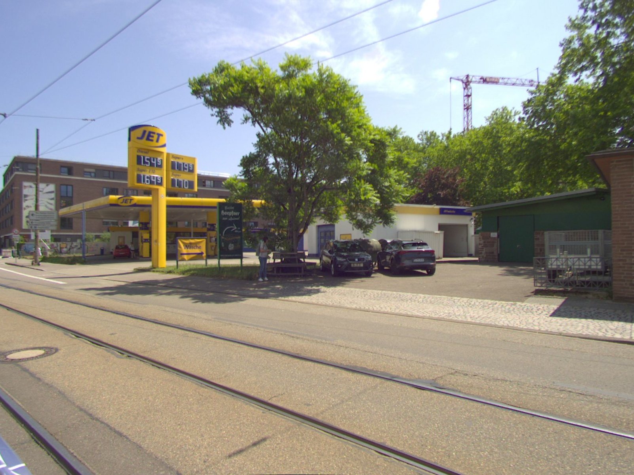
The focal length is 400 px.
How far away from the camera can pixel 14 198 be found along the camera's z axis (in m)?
68.0

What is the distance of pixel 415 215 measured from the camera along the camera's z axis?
34.6m

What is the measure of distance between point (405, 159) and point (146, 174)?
45.8ft

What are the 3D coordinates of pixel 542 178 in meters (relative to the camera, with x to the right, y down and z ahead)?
(14.98, -3.84, 27.11)

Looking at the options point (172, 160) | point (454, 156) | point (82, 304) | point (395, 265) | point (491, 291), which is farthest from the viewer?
point (454, 156)

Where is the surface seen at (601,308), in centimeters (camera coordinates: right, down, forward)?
(618, 151, 892)

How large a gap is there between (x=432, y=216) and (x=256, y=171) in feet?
63.0

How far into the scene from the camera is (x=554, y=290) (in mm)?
10563

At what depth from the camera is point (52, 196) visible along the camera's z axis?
7168 cm

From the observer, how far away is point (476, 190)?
1875 inches

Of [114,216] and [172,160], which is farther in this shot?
[114,216]

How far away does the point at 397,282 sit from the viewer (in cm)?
1472

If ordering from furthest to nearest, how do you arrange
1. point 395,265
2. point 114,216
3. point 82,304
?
point 114,216, point 395,265, point 82,304

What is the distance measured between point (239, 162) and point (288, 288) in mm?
8751

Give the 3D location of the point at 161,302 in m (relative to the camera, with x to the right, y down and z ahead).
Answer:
(-4.20, 1.71, 10.47)

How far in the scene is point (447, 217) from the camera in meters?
36.2

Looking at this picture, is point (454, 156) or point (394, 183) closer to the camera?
point (394, 183)

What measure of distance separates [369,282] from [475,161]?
155ft

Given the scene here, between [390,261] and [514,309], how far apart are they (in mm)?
8321

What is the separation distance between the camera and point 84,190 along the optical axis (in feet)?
246

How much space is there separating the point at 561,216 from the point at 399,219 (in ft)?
32.1

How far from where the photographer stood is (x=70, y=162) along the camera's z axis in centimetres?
7417

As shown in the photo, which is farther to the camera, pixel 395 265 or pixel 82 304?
pixel 395 265
